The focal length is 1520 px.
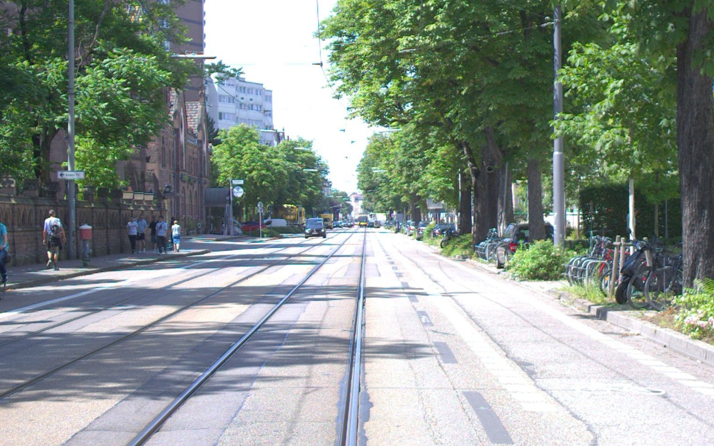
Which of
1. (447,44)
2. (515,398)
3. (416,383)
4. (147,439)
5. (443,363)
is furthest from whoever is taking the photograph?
(447,44)

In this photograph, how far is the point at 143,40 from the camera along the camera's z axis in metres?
68.6

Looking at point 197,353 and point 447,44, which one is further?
point 447,44

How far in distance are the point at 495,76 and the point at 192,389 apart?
2786 cm

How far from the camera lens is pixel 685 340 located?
19.0m

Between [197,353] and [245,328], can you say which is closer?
[197,353]

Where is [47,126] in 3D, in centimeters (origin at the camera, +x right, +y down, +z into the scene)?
(-1313, -409, 6473)

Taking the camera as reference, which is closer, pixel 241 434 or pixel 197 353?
pixel 241 434

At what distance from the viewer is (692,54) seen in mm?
21579

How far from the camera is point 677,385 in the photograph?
14730 millimetres

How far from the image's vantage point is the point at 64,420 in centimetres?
1171

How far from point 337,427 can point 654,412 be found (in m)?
2.85

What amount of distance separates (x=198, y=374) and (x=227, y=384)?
3.40 feet

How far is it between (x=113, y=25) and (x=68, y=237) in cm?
1913

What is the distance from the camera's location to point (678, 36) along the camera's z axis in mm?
20764

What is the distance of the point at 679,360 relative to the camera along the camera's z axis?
1790 centimetres

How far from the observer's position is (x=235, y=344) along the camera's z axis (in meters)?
19.1

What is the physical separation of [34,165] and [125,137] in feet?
29.2

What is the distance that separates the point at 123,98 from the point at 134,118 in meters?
1.07

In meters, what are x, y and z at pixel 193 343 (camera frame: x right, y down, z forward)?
(-2.05, 1.51, 19.07)

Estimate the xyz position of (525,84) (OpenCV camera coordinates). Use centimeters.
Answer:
(456, -372, 4097)

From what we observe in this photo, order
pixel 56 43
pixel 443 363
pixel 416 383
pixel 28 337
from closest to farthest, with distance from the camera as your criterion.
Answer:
pixel 416 383 < pixel 443 363 < pixel 28 337 < pixel 56 43

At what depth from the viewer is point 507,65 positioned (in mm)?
42361
